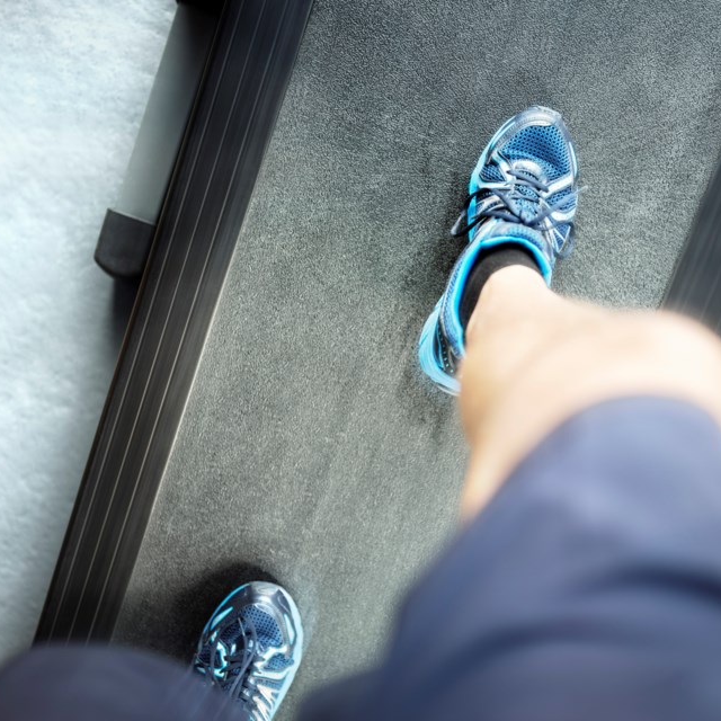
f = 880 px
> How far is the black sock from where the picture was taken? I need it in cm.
81.7 centimetres
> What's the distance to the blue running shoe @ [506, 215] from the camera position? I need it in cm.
86.7 centimetres
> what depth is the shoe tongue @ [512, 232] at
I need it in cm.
84.3 centimetres
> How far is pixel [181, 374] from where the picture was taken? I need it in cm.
86.7 centimetres
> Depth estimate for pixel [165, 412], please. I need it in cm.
87.0 centimetres
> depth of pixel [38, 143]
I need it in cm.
94.1 centimetres
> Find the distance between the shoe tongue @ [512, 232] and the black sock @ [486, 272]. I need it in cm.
5.4 centimetres
